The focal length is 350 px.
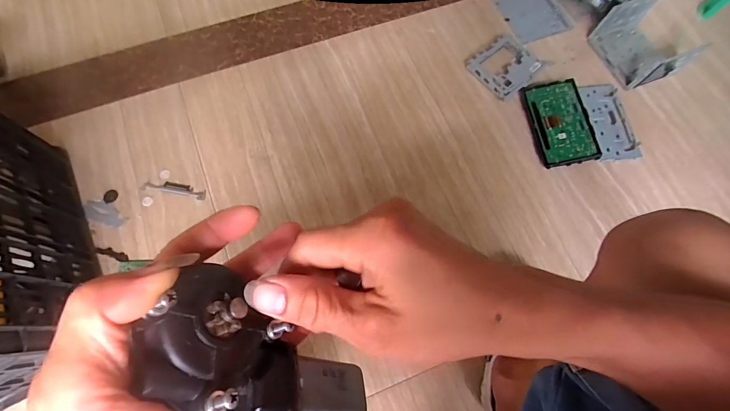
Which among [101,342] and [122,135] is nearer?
[101,342]

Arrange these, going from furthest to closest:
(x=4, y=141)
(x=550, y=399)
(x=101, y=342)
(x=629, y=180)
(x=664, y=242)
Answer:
(x=629, y=180) → (x=4, y=141) → (x=550, y=399) → (x=664, y=242) → (x=101, y=342)

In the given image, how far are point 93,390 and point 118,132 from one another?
2.772ft

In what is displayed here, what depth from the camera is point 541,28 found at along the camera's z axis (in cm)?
87.4

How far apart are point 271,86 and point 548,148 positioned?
643mm

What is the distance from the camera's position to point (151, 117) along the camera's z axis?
813 millimetres

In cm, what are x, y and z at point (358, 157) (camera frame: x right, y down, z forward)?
(-1.5, -10.7, 78.7)

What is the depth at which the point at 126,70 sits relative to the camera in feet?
2.799

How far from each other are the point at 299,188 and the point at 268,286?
60.5cm

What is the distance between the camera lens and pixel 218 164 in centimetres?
77.4

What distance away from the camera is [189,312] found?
160 millimetres

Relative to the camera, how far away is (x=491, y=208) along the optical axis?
74.3cm

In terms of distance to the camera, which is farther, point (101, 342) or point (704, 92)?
point (704, 92)

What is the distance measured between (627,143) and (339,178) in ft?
2.003

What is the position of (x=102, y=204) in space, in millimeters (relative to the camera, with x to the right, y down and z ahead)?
(-549, -3, 740)

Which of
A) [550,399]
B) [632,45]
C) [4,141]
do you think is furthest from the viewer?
[632,45]

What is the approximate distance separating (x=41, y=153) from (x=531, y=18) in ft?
3.687

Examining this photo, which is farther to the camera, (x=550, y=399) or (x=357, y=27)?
(x=357, y=27)

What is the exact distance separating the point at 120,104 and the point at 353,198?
592 mm

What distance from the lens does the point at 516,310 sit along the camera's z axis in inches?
6.92

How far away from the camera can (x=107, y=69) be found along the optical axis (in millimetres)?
850

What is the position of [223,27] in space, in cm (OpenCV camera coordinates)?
(-35.7, -44.8, 89.3)

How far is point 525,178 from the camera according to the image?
0.764 m
